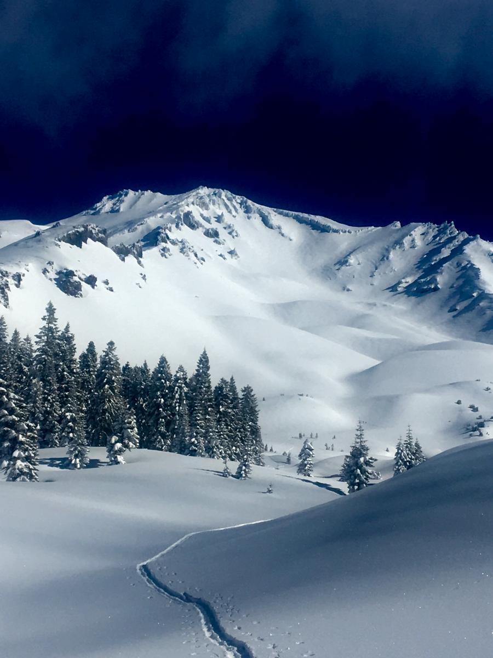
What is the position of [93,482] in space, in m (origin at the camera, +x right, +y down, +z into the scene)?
(-10.69, 10.69, 36.81)

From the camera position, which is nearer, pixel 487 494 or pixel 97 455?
pixel 487 494

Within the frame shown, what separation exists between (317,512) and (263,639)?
11609 millimetres

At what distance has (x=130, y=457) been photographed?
1875 inches

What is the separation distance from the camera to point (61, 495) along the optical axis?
30.4m

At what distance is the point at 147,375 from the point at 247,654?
60.1 metres

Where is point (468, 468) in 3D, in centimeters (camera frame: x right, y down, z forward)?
(808, 506, 1922)

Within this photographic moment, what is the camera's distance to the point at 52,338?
7038cm

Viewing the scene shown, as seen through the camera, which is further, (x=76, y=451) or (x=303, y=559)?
(x=76, y=451)

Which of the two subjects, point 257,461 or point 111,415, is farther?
point 257,461

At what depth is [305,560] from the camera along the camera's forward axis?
619 inches

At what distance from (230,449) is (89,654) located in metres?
51.1

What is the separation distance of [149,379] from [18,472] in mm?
30671

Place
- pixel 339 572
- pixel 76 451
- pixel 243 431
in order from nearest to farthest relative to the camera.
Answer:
pixel 339 572 → pixel 76 451 → pixel 243 431

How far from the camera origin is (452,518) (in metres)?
14.4

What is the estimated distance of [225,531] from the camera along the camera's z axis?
26.4m

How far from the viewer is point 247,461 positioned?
4659cm

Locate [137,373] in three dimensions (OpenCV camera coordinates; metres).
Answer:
(-14.92, 6.02, 72.00)

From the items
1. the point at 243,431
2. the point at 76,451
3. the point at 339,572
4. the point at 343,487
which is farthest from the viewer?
the point at 243,431

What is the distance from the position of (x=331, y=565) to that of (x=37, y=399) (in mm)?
43946

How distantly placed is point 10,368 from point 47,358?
22212mm

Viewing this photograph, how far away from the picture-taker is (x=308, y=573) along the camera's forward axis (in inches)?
571

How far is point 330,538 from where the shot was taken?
17312 mm
